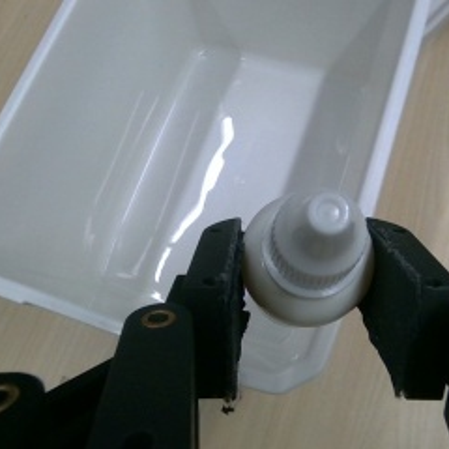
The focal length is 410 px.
What's the minimum gripper opening that fits around the small white bottle? Answer in inches. Roughly is fine.
1
